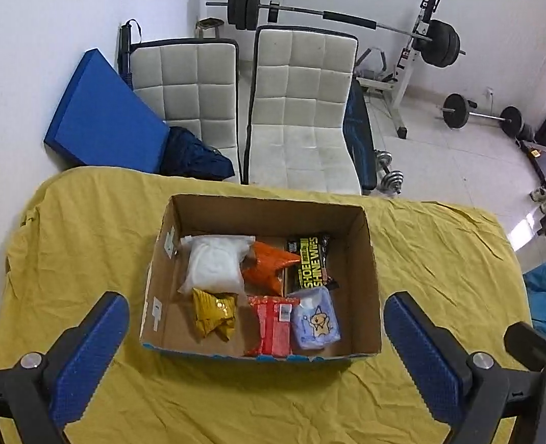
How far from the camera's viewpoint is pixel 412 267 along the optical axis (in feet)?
1.99

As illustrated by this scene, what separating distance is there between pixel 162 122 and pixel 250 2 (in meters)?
1.03

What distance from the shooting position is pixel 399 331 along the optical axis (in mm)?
101

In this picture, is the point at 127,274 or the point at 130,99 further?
the point at 130,99

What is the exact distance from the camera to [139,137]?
86.1 cm

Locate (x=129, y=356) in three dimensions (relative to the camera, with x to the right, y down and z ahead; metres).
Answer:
(-0.230, 0.223, 0.439)

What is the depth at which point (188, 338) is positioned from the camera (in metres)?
0.48

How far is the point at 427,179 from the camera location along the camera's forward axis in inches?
72.16

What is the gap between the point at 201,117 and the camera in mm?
1060

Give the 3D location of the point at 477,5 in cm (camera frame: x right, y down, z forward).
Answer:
(159.1, -157.8, 155.7)

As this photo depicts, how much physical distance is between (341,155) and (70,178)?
3.174 feet

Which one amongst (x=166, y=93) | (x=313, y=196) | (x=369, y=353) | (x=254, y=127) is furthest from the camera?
(x=254, y=127)

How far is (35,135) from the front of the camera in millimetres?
525

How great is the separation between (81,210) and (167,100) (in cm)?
58.9

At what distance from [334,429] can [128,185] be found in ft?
2.05

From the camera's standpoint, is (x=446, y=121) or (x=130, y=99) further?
(x=446, y=121)

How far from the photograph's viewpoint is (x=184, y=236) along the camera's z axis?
0.58 m

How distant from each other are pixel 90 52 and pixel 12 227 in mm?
486

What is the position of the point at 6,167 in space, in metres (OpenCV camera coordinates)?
(-0.525, -0.099, 0.445)

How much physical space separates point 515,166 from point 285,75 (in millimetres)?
2314

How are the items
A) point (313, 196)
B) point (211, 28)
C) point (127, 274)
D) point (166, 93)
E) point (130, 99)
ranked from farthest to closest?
point (211, 28) → point (166, 93) → point (130, 99) → point (313, 196) → point (127, 274)

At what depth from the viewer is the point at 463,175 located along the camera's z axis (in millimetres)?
1911

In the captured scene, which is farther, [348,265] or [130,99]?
[130,99]
